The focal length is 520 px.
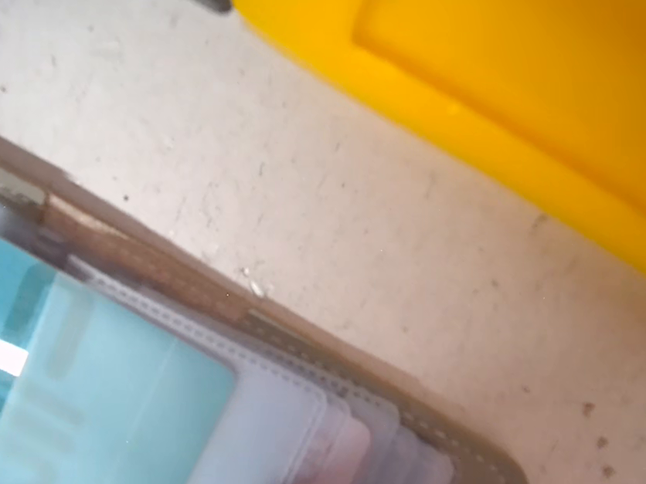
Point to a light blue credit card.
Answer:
(7, 467)

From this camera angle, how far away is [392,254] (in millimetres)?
96

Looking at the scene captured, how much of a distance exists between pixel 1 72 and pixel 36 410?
2.38 inches

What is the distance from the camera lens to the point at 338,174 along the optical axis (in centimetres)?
9.4

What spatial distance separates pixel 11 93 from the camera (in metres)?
0.10

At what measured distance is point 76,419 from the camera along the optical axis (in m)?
0.09

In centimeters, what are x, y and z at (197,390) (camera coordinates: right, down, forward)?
(-2.3, 2.5, 9.2)

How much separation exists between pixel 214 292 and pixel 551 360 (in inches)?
2.44

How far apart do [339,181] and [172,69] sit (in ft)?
0.12

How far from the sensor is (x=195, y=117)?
9.4cm

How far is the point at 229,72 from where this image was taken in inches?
3.65

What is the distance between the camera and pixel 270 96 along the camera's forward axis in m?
0.09

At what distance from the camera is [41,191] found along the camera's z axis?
0.10m

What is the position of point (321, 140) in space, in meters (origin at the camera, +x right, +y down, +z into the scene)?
(-0.001, -0.017, 0.094)
